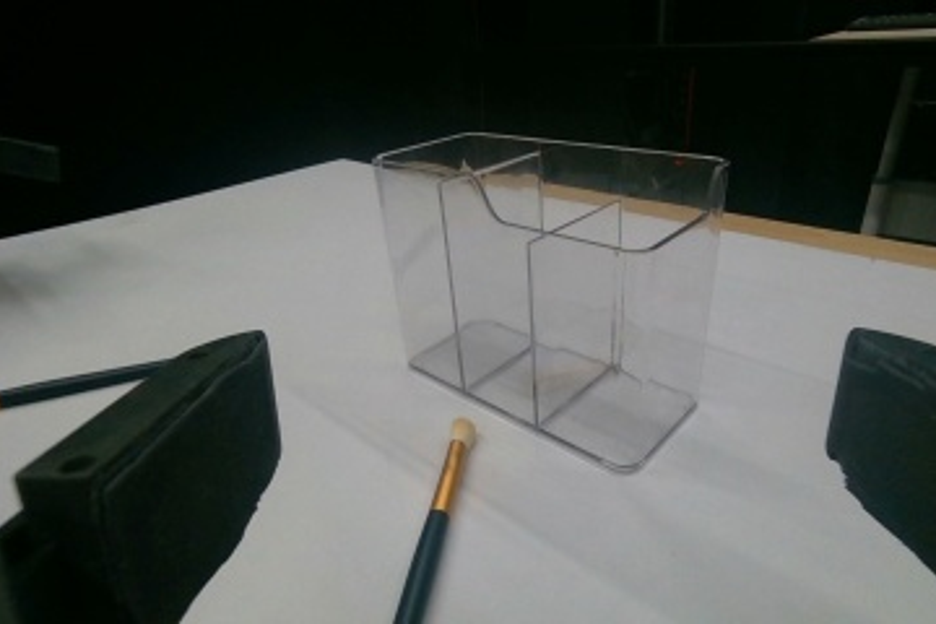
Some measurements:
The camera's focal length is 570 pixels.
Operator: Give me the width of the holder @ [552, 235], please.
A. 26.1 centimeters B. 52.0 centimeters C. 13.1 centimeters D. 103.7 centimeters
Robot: C
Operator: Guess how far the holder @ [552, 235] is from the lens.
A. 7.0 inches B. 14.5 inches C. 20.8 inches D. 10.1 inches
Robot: A
